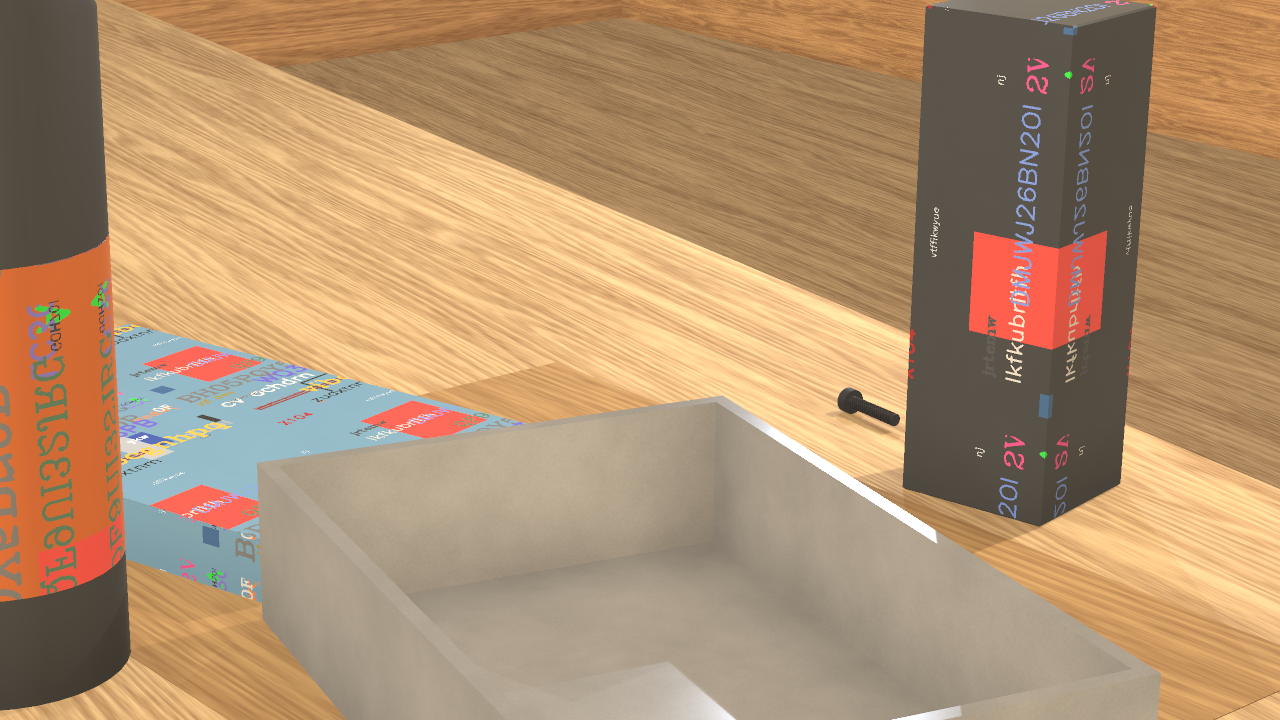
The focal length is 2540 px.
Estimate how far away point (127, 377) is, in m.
1.128
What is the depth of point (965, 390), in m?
1.048
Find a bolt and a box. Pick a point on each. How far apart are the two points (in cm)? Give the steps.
Bolt: at (856, 403), depth ~ 116.6 cm
Box: at (1026, 251), depth ~ 101.3 cm
Gap in the image plane ~ 8.4 cm
Depth gap = 116.6 - 101.3 = 15.3 cm
Distance = sqrt(gap in the image plane**2 + depth gap**2) = sqrt(8.4**2 + 15.3**2) = 17.5 cm
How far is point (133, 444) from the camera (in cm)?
104.6
